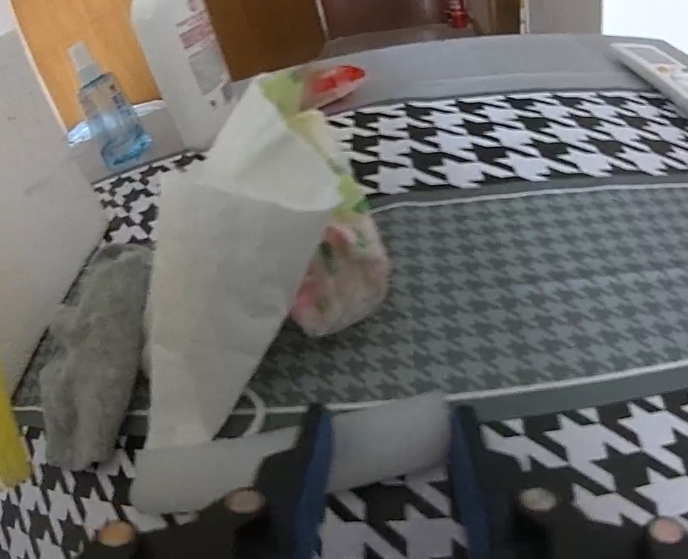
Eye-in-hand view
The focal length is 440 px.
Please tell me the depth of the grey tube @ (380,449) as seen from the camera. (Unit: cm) The grey tube @ (380,449) sits about 11.6 centimeters away.
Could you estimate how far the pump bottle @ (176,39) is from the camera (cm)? Roughly 26.4 centimeters.
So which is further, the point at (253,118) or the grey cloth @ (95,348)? I'd go with the grey cloth @ (95,348).
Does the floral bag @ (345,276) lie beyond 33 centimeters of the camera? no
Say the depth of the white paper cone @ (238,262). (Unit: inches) Close to 4.7 inches.
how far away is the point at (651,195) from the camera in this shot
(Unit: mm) The camera is 176 millimeters from the point at (651,195).
